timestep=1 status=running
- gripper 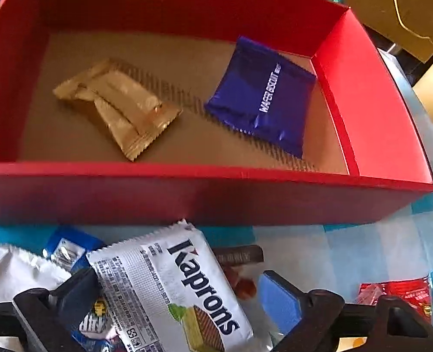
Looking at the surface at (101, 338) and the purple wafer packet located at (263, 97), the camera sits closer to the surface at (101, 338).
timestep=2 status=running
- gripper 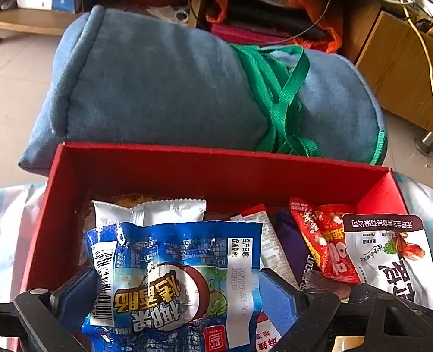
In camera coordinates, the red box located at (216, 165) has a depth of 0.244 m.
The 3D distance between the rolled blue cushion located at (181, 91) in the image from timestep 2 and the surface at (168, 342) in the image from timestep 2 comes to 0.196 m.
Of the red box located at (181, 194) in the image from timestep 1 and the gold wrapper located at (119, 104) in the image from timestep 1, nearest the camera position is the red box.
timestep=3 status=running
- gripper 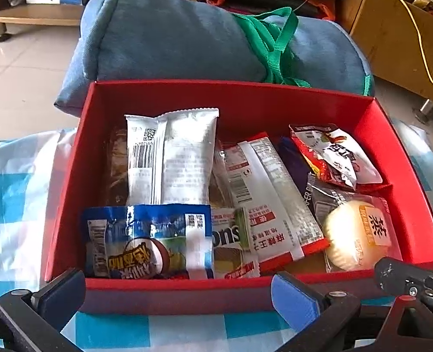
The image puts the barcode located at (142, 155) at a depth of 0.223 m.
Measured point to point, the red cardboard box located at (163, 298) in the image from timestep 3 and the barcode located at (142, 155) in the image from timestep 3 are 0.100 m apart.
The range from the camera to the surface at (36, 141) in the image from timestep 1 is 0.184 m.
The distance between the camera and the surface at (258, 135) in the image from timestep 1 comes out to 0.224 m.
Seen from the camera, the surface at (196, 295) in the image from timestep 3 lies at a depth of 0.176 m.
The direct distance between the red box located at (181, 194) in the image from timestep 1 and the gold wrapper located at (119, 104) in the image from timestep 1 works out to 0.088 m.
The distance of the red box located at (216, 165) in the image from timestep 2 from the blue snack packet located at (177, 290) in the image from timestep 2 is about 0.130 m.
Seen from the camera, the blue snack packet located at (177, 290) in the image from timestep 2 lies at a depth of 0.127 m.
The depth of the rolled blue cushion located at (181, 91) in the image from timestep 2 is 0.259 m.
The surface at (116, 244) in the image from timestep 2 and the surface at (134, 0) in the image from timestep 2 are 0.905 m apart.
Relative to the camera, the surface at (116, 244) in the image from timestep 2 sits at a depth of 0.133 m.
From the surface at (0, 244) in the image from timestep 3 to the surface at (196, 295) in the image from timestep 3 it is 0.180 m.
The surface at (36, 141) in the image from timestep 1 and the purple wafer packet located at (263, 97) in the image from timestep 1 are 0.162 m apart.
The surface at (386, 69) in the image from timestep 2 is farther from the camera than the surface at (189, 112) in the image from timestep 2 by 0.402 m.
